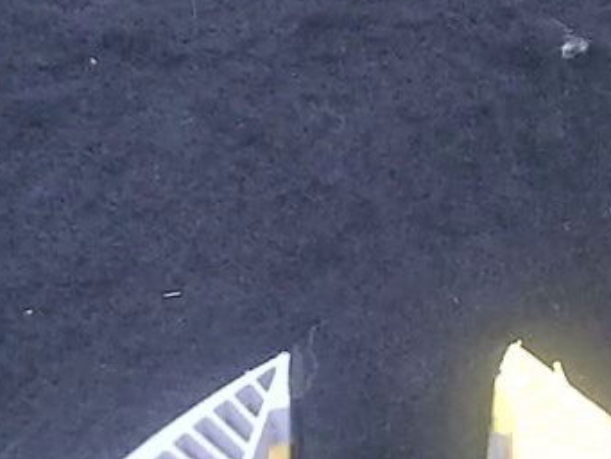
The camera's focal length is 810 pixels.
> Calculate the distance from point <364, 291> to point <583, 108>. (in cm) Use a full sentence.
The direct distance between point <364, 291> and point <583, 108> works out to 7.9 cm.
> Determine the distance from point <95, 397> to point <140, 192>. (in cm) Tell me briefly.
The distance of point <95, 397> from point <140, 192> is about 4.3 cm.
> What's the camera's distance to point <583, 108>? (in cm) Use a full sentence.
From the look of it, point <583, 108> is 20.6 cm from the camera.
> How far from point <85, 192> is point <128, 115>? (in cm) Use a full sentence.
The segment joining point <128, 115> and point <85, 192> has a length of 2.0 cm.
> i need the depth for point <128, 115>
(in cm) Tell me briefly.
The depth at point <128, 115> is 18.1 cm.
